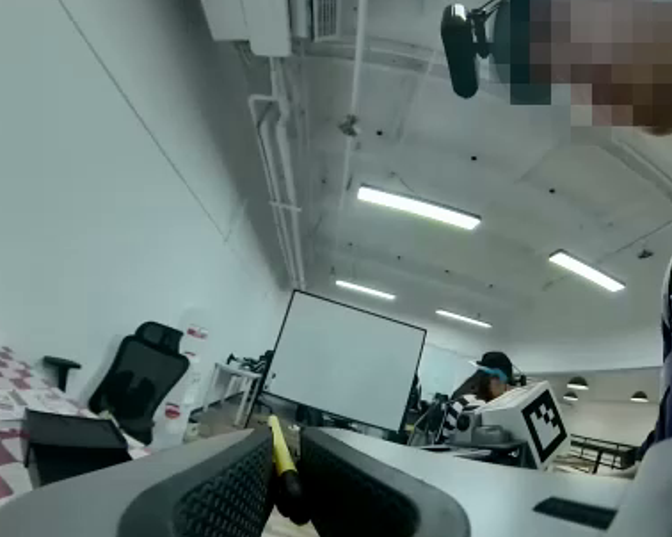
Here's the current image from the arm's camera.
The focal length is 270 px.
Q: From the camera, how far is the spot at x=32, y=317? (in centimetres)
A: Roughly 74.7 centimetres from the viewpoint.
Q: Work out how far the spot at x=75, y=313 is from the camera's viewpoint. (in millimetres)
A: 1015 millimetres, roughly.
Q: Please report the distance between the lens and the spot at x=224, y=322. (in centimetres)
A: I'd say 315.2 centimetres.
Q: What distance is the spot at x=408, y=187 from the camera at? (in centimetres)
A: I'd say 358.4 centimetres.
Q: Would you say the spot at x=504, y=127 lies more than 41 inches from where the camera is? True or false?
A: True
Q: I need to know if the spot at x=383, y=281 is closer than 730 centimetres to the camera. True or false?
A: True
